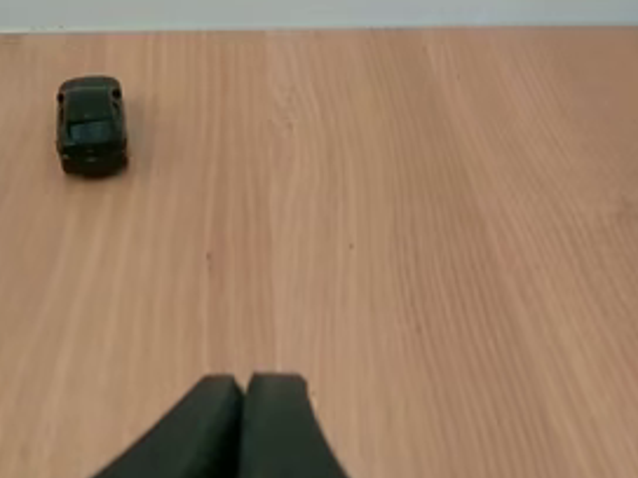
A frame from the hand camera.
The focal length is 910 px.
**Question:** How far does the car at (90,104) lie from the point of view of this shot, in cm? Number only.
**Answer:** 38.3

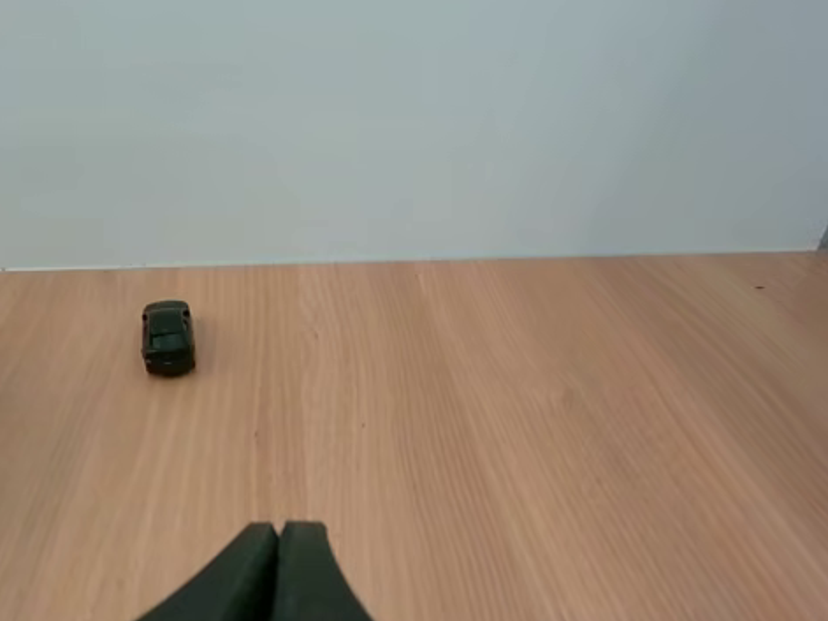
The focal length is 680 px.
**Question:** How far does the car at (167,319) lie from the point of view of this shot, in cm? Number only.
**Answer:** 38.5

